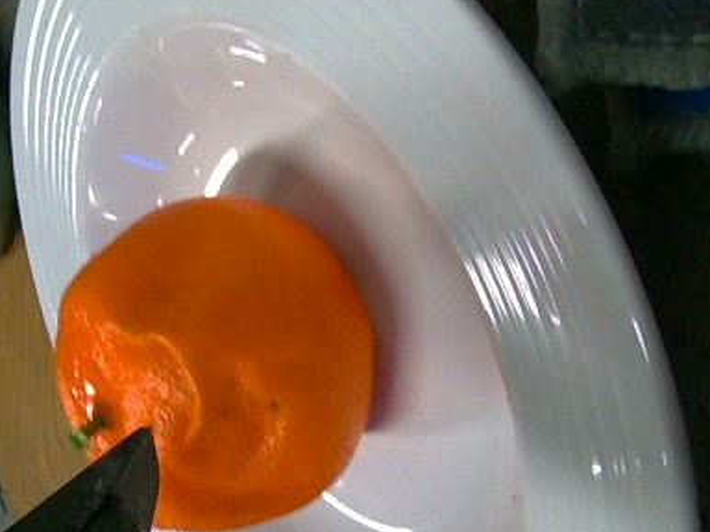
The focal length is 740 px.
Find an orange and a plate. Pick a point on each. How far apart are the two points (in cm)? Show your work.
Orange: pixel (217, 327), depth: about 13.6 cm
Plate: pixel (237, 32), depth: about 14.3 cm
Offset across the image: about 5.7 cm
Depth offset = 14.3 - 13.6 = 0.7 cm
Total distance = sqrt(offset across the image^2 + depth offset^2) = sqrt(5.7^2 + 0.7^2) = 5.7 cm
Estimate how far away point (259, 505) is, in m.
0.144
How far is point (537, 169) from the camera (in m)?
0.091
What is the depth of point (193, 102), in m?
0.177
